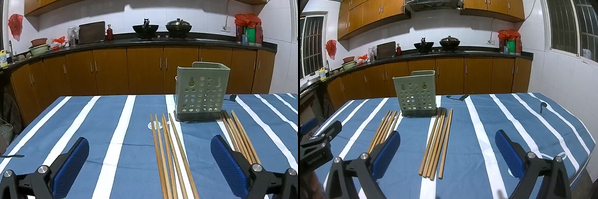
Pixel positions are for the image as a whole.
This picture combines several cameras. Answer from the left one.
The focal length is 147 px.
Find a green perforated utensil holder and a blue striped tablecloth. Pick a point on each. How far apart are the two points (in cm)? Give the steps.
Green perforated utensil holder: pixel (201, 93), depth ≈ 34.5 cm
Blue striped tablecloth: pixel (108, 131), depth ≈ 34.0 cm
Offset across the image ≈ 24.7 cm
Depth offset = 34.5 - 34.0 = 0.5 cm
Distance = √(offset across the image² + depth offset²) = √(24.7² + 0.5²) = 24.7 cm
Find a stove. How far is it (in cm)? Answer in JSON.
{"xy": [162, 36], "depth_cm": 162.0}
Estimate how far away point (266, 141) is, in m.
0.26
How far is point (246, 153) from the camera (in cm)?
24.0
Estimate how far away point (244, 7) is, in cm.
164.5
